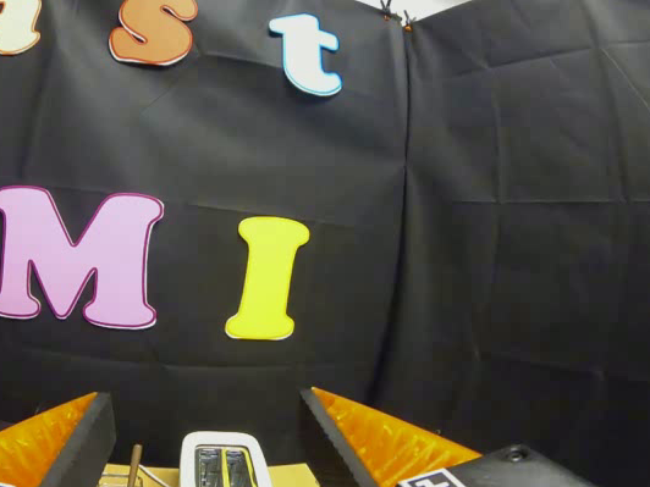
Q1. Distance from camera: which is greater, point (416, 326) or point (490, 276)?
(1) point (490, 276)
(2) point (416, 326)
A1. 2

Q2. Kindly provide the distance between point (490, 276) and point (222, 108).
(1) 49.0 inches
(2) 79.3 inches
(3) 30.3 inches
(4) 18.7 inches
A2. 3

Q3. What's the distance from my viewpoint to point (222, 108)?
(1) 33.2 inches
(2) 52.2 inches
A3. 1

Q4. What's the camera's distance to point (243, 195)?
(1) 34.6 inches
(2) 16.4 inches
(3) 72.9 inches
A4. 1

Q5. How distant is point (243, 195) from point (416, 326)?
(1) 23.7 inches
(2) 12.0 inches
A5. 1

Q6. Estimate how far from the lens point (157, 399) is.
(1) 16.8 inches
(2) 31.1 inches
A6. 2

